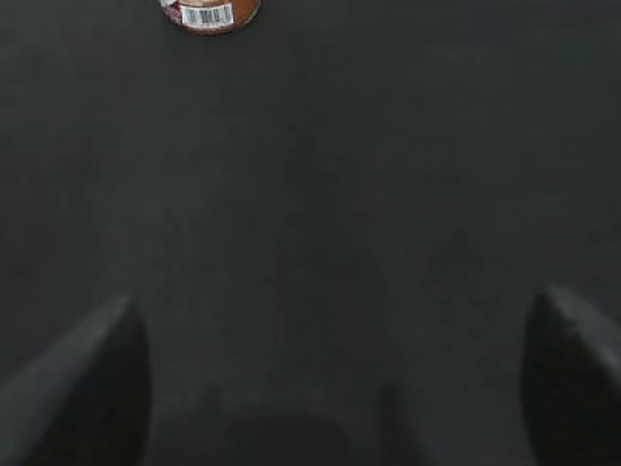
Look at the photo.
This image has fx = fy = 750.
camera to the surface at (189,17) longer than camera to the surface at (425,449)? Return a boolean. true
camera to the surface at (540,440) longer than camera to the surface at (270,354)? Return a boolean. false
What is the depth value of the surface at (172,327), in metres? 0.293 m
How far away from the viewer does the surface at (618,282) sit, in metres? 0.292 m
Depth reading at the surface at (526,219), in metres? 0.309 m
